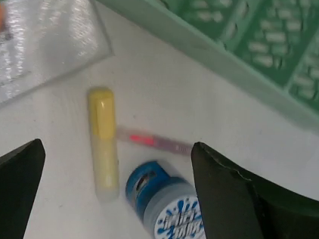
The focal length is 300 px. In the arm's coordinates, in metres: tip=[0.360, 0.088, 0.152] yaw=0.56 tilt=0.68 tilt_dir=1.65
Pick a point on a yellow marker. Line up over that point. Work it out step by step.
Yellow marker: pixel (102, 141)
Where the gripper would land: (69, 91)
Error right in the image ≈ 0.026 m
Error up in the image ≈ -0.047 m
Image right, in the arm's axes = (cos(yaw), sin(yaw)) = (cos(0.56), sin(0.56)) = (0.847, 0.531)
Image up, in the arm's axes = (-sin(yaw), cos(yaw)) = (-0.531, 0.847)
Move = error right * image right + error up * image up = 0.026 * (0.847, 0.531) + (-0.047) * (-0.531, 0.847) = (0.047, -0.026) m
New position = tip + move = (0.360, 0.088) + (0.047, -0.026) = (0.407, 0.062) m
Distance to move = sqrt(0.047^2 + (-0.026)^2) = 0.054 m
Lined up before the move (within 0.02 m)? 0.054 >= 0.02, so no
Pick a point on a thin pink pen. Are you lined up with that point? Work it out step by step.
Thin pink pen: pixel (152, 142)
Where the gripper would land: (69, 91)
Error right in the image ≈ 0.084 m
Error up in the image ≈ -0.060 m
Image right, in the arm's axes = (cos(yaw), sin(yaw)) = (cos(0.56), sin(0.56)) = (0.847, 0.531)
Image up, in the arm's axes = (-sin(yaw), cos(yaw)) = (-0.531, 0.847)
Move = error right * image right + error up * image up = 0.084 * (0.847, 0.531) + (-0.060) * (-0.531, 0.847) = (0.103, -0.006) m
New position = tip + move = (0.360, 0.088) + (0.103, -0.006) = (0.463, 0.082) m
Distance to move = sqrt(0.103^2 + (-0.006)^2) = 0.103 m
Lined up (within 0.02 m)? 0.103 >= 0.02, so no
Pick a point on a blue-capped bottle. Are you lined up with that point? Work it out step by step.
Blue-capped bottle: pixel (168, 215)
Where the gripper would land: (69, 91)
Error right in the image ≈ 0.071 m
Error up in the image ≈ -0.102 m
Image right, in the arm's axes = (cos(yaw), sin(yaw)) = (cos(0.56), sin(0.56)) = (0.847, 0.531)
Image up, in the arm's axes = (-sin(yaw), cos(yaw)) = (-0.531, 0.847)
Move = error right * image right + error up * image up = 0.071 * (0.847, 0.531) + (-0.102) * (-0.531, 0.847) = (0.114, -0.049) m
New position = tip + move = (0.360, 0.088) + (0.114, -0.049) = (0.474, 0.039) m
Distance to move = sqrt(0.114^2 + (-0.049)^2) = 0.124 m
Lined up (within 0.02 m)? 0.124 >= 0.02, so no
